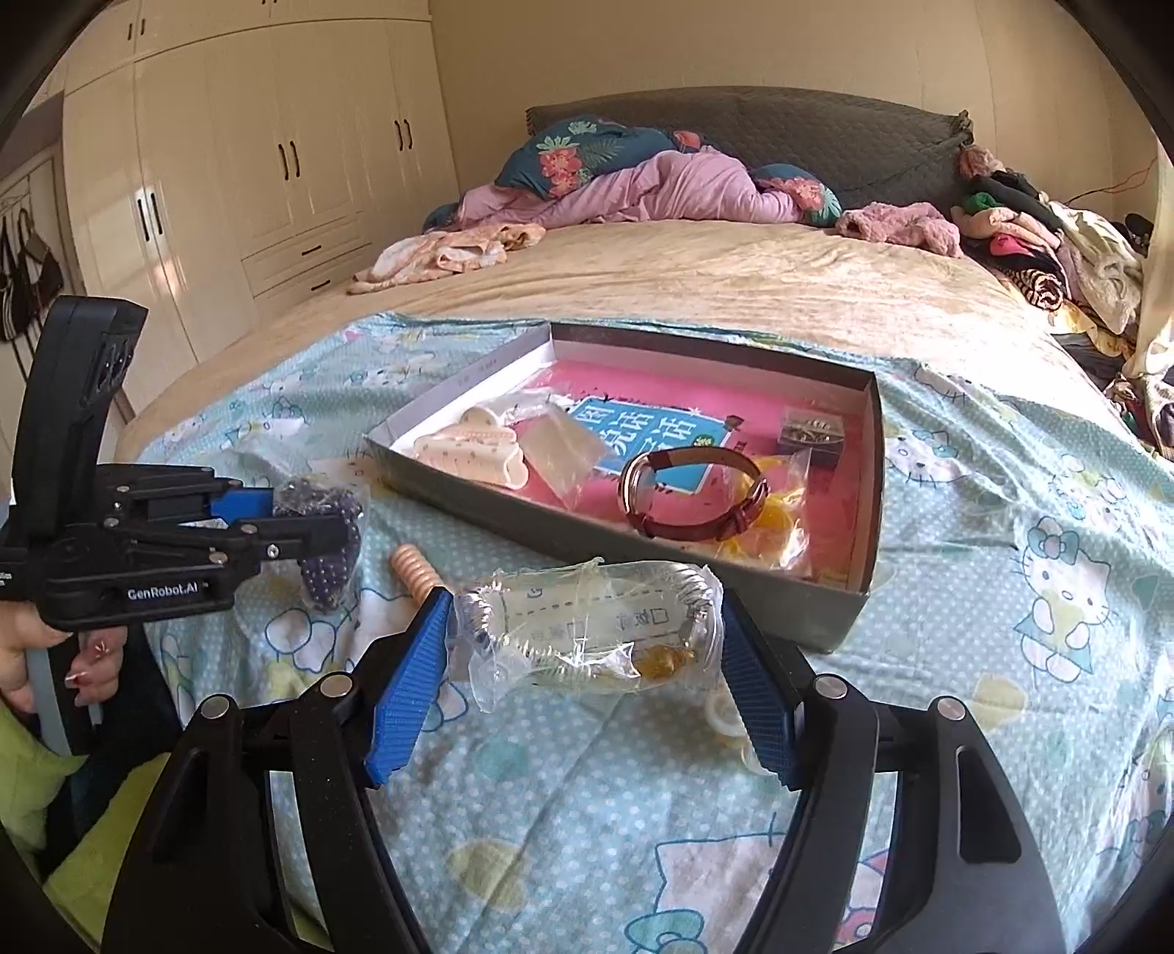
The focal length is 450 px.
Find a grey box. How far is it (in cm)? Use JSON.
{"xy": [813, 614], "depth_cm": 15.8}
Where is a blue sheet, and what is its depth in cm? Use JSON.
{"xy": [548, 823], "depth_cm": 13.1}
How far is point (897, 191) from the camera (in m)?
1.20
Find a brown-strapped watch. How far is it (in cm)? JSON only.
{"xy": [637, 481], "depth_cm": 22.8}
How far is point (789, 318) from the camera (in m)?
0.48
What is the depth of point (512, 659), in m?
0.10
